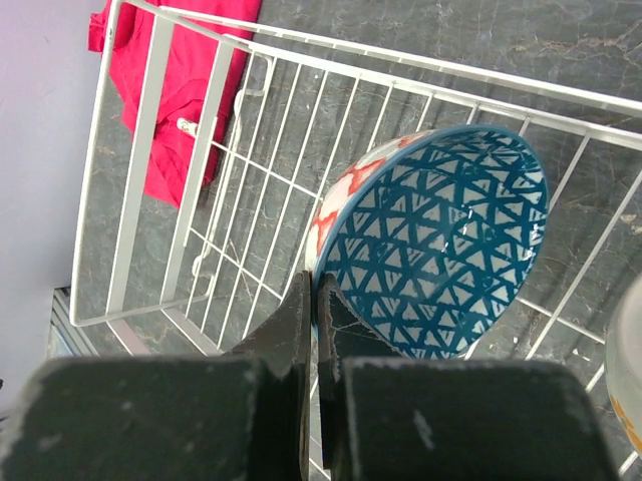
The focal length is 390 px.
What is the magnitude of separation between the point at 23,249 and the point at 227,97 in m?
0.536

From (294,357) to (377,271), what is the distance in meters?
0.122

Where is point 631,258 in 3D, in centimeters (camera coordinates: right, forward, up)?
(16.2, 20.3, -0.9)

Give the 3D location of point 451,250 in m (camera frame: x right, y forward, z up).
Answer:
(0.068, 0.202, -0.004)

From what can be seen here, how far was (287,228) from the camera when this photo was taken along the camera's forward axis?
352mm

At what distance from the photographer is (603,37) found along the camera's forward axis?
0.667 feet

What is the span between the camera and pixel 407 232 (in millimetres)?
195

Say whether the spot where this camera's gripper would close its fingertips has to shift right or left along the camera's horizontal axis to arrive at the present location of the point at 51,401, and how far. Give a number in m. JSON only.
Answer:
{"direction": "left", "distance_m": 0.020}

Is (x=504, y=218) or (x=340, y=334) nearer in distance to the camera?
(x=340, y=334)

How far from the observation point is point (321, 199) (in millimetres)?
324

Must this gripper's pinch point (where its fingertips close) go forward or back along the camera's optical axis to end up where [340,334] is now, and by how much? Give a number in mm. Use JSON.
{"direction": "back", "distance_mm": 61}

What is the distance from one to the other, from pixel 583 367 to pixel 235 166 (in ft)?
1.067

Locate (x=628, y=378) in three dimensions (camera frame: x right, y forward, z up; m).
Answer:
(0.093, 0.118, -0.042)

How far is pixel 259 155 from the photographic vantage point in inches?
14.50

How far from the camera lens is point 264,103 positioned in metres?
0.358

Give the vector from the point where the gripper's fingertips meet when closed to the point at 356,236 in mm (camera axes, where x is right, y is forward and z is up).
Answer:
(18, 31, 19)

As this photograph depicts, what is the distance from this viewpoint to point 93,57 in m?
0.598

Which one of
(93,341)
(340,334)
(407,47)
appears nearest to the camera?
(340,334)

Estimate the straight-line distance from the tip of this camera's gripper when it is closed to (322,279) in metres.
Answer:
0.017

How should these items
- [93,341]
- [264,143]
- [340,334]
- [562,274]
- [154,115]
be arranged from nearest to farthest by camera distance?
[340,334] → [562,274] → [154,115] → [264,143] → [93,341]

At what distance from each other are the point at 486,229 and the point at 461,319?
4.7 centimetres

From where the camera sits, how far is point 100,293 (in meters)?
0.613

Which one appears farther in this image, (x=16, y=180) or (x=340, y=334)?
(x=16, y=180)

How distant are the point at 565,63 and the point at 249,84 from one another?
0.855 feet

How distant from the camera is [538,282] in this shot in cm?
23.1

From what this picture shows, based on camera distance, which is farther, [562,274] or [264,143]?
[264,143]

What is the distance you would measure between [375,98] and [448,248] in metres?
0.141
